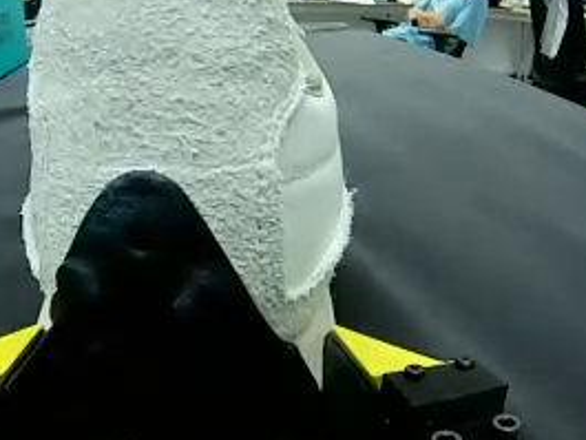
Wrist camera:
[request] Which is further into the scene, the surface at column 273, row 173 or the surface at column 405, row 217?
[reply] The surface at column 405, row 217.
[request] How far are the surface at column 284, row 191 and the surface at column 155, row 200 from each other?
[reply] 0.020 meters.
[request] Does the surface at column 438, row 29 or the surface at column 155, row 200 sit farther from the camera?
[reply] The surface at column 438, row 29.
